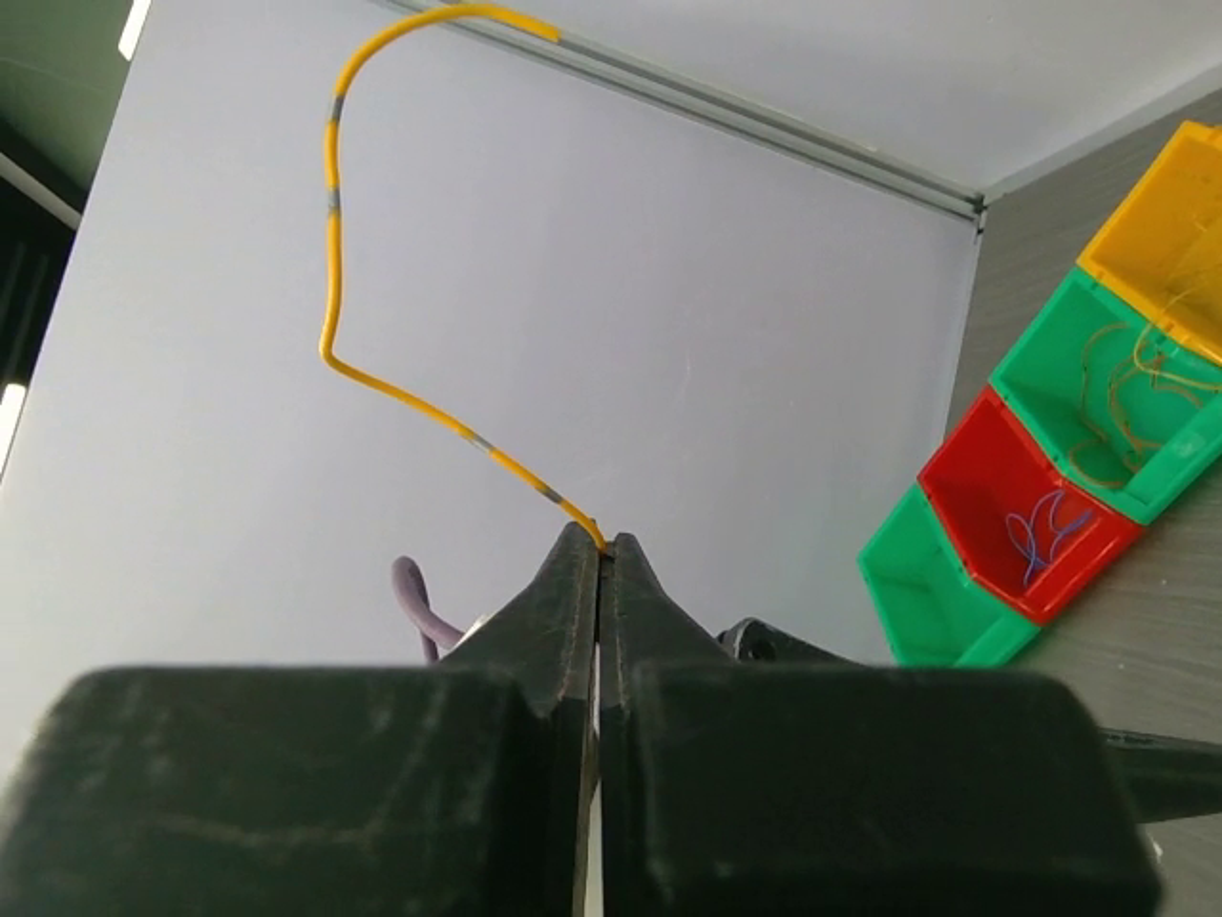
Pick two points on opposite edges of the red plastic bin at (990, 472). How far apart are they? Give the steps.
True size ≈ 18.1 cm
Edge pixels: (941, 446), (1089, 581)
Size in the image = √((1089 - 941)² + (581 - 446)²) = 200 px
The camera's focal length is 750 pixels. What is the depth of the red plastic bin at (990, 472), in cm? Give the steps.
Depth = focal length × true size / size in the image = 750 × 18.1 / 200 = 67.9 cm
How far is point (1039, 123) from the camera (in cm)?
77.0
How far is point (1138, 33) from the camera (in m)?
0.629
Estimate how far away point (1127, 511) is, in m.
0.552
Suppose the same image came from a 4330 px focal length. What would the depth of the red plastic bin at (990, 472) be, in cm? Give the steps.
Depth = focal length × true size / size in the image = 4330 × 18.1 / 200 = 391.9 cm
